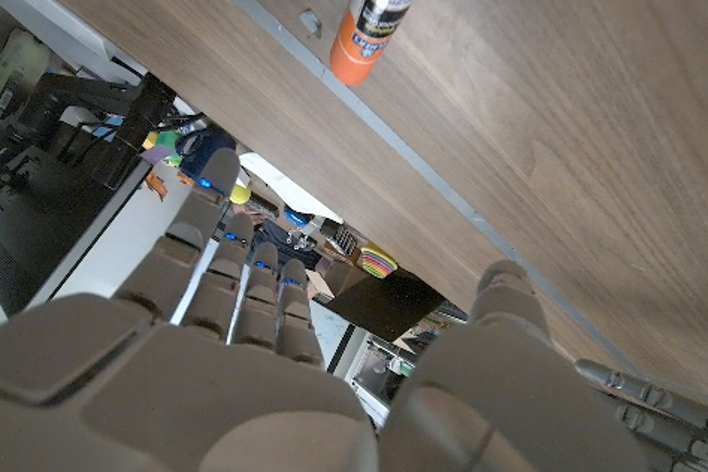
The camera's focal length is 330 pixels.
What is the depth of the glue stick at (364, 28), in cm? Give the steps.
Physical span ≈ 2.4 cm
Edges: (344, 17), (386, 42)
Span in pixels = √((386 - 344)² + (42 - 17)²) = 49 px
Depth = focal length × physical span / span in pixels = 330 × 2.4 / 49 = 16.2 cm
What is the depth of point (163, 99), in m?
0.483
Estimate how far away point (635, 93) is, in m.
0.150
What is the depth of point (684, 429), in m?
0.249
